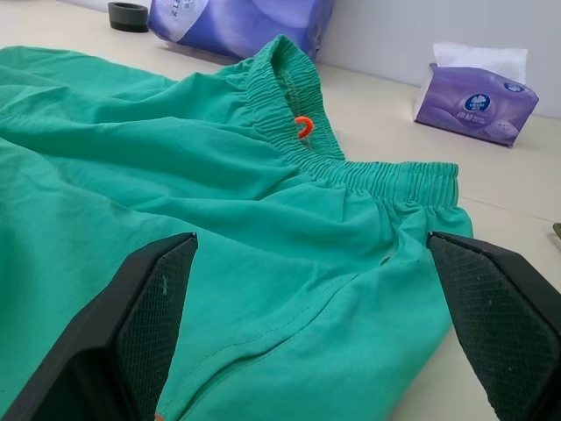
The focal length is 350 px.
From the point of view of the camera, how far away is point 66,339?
2.29 inches

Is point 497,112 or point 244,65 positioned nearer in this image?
point 244,65

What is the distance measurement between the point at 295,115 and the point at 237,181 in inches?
3.84

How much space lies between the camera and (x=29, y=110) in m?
0.236

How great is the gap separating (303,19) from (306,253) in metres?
0.406

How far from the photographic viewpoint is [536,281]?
0.068 m

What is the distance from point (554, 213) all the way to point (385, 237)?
20.3 cm

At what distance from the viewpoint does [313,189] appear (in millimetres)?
215

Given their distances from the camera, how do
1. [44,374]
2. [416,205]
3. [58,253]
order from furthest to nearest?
[416,205] → [58,253] → [44,374]

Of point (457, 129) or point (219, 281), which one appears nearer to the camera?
point (219, 281)

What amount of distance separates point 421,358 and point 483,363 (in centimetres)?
6.3

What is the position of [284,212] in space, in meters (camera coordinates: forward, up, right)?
(0.189, -0.001, 0.005)

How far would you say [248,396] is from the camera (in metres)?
0.114

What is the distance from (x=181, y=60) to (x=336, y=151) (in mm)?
308

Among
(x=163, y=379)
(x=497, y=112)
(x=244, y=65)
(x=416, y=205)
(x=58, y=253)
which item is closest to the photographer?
(x=163, y=379)

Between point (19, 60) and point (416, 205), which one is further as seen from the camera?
point (19, 60)

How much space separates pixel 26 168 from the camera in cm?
17.5

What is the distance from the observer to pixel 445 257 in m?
0.095

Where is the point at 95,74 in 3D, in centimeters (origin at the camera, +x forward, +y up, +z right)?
(33.3, 13.2, -17.6)

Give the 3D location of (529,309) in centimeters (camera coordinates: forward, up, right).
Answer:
(6.3, -1.8, 4.7)

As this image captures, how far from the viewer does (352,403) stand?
117 millimetres

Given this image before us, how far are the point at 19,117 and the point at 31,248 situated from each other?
0.411 ft

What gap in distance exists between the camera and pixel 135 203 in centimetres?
19.7
